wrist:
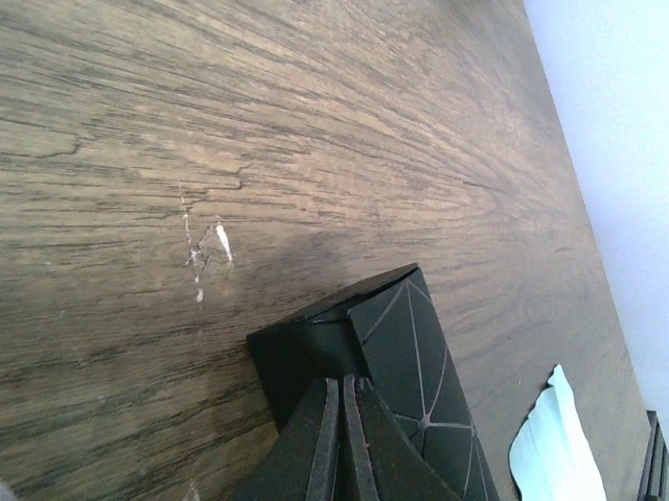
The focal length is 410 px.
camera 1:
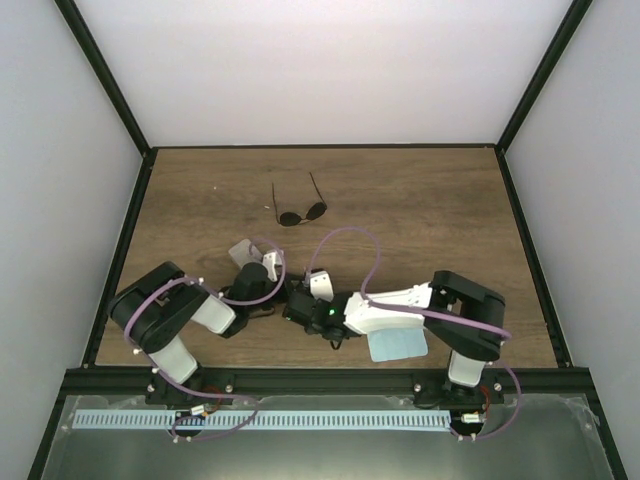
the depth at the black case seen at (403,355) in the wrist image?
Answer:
Approx. 0.107 meters
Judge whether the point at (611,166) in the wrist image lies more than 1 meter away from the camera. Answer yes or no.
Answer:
No
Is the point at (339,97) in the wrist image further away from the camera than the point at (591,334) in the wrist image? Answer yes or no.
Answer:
No
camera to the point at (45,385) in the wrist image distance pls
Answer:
Approx. 0.078 meters
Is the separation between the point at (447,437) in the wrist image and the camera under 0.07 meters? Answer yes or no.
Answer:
No
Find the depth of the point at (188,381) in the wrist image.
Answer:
Approx. 0.099 meters
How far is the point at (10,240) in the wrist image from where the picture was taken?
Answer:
Approx. 0.079 meters
